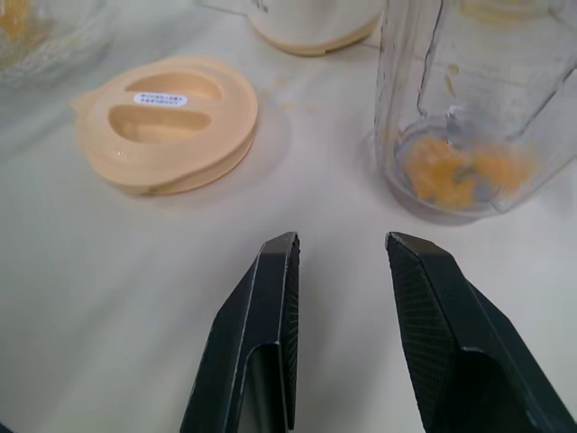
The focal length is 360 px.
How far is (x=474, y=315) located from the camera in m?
0.062

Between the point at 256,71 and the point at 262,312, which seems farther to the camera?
the point at 256,71

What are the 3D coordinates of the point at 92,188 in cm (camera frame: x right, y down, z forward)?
(-13.1, -2.0, 23.9)

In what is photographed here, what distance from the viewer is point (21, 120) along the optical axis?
0.277m

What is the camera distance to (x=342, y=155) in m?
0.263

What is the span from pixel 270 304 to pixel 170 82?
271 millimetres

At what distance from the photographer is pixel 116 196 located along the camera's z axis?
0.237 metres

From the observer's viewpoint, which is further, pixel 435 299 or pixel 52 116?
pixel 52 116

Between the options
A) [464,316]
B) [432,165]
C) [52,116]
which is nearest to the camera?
[464,316]

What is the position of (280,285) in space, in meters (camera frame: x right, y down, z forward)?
(-0.001, 0.013, 0.070)

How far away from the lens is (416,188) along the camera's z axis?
8.68 inches

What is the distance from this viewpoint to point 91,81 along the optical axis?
0.305m

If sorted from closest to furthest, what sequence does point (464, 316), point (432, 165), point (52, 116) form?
point (464, 316)
point (432, 165)
point (52, 116)

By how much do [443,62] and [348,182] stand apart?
0.116 meters

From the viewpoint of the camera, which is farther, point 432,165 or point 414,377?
point 432,165

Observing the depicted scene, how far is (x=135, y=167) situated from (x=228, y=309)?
0.647 ft

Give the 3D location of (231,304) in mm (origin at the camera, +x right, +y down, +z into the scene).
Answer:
(-10, 16, 68)

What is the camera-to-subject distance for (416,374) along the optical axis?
0.075 m

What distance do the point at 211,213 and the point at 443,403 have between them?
0.189 meters

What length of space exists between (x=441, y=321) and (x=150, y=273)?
0.591ft

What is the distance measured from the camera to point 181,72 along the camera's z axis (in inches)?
11.35

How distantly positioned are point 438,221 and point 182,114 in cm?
19.4

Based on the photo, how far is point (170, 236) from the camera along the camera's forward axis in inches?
8.71
